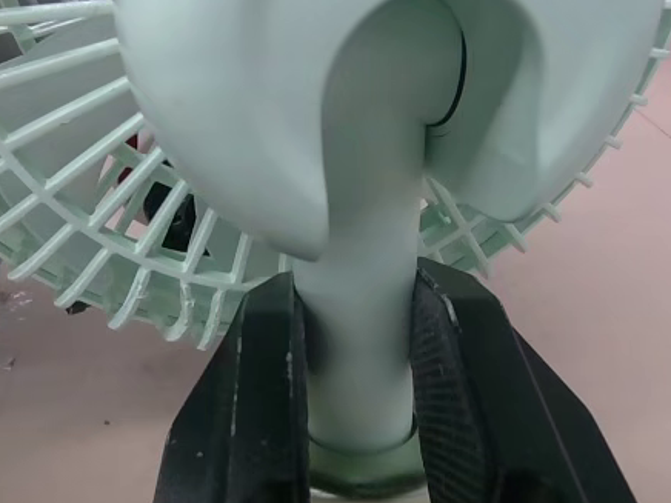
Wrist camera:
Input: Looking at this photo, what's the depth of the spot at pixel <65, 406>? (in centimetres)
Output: Its depth is about 24 centimetres.
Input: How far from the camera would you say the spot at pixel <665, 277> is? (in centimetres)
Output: It's roughly 27 centimetres from the lens.
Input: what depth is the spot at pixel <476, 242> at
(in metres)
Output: Its depth is about 0.11 metres.
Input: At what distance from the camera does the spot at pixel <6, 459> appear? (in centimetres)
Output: I'd estimate 22 centimetres.
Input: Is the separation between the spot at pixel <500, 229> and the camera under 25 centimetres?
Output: yes
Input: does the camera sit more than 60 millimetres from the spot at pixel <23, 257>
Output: yes
